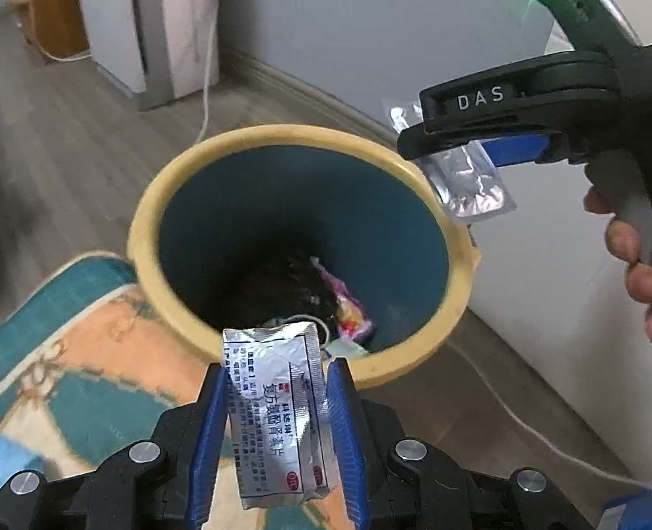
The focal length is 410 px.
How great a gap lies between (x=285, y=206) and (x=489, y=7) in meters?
0.422

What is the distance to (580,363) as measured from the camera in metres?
0.460

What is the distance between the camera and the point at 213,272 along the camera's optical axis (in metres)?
0.409

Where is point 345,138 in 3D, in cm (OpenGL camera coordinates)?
(2.0, 12.1, -37.8)

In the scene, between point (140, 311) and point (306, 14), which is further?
point (306, 14)

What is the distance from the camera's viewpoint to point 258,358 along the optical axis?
0.393ft

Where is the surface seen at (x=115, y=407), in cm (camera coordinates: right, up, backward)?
(-13.0, -9.0, -22.0)

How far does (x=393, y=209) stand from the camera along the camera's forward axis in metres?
0.385

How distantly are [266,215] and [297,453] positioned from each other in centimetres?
33.6

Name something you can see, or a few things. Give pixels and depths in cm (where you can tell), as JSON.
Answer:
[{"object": "bin", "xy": [148, 209], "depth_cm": 27.9}, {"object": "trailing cable", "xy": [206, 105]}]

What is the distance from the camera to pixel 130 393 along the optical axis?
0.743ft

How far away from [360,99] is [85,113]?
67.8cm

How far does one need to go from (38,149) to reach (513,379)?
3.457 feet

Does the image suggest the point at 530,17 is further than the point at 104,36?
No

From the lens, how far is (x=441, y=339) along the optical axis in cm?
24.9

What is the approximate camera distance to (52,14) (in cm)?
94.7

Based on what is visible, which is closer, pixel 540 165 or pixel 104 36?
pixel 540 165

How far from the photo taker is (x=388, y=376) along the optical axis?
0.761 ft
